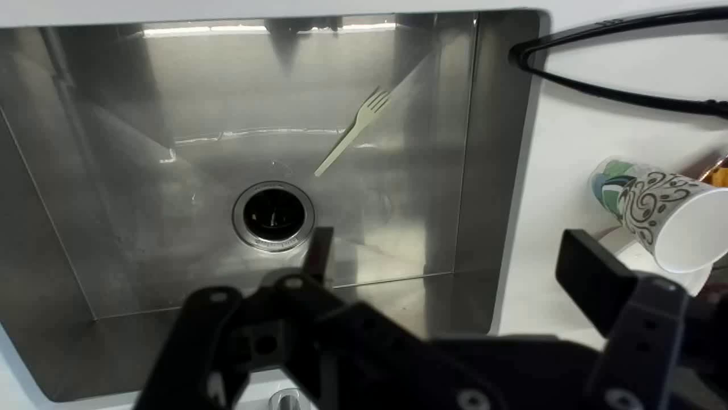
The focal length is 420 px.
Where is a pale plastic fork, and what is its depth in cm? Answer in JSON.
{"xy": [352, 131], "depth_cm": 56.5}
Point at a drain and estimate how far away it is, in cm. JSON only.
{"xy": [273, 216], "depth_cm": 61.6}
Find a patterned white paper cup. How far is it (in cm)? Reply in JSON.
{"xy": [654, 208], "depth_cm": 37.4}
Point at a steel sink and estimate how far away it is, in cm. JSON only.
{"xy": [398, 193], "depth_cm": 62.6}
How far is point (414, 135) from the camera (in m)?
0.585
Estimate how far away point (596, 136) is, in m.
0.429
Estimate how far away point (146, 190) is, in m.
0.568
